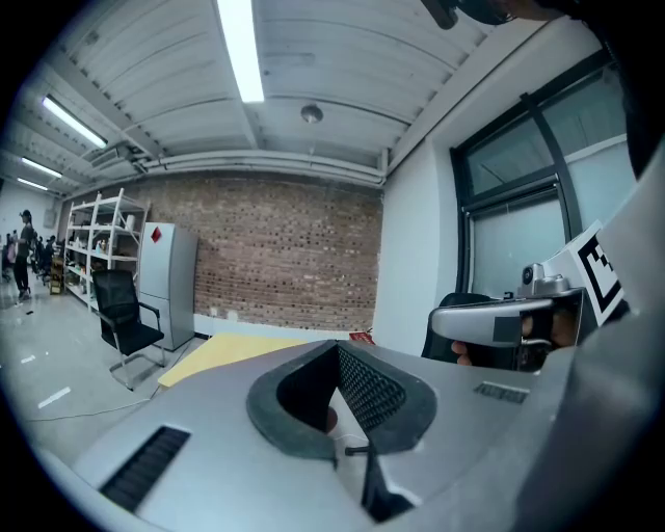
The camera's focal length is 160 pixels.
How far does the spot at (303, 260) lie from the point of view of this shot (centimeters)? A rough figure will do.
I'd estimate 206 cm.
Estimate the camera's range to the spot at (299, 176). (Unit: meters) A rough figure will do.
2.06 m or so.
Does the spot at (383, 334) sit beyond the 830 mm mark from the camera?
yes
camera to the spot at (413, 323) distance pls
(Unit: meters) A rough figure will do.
Roughly 1.36 m from the viewpoint.
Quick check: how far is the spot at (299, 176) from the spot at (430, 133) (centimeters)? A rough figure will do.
Around 172 cm.
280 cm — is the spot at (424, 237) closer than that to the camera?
yes
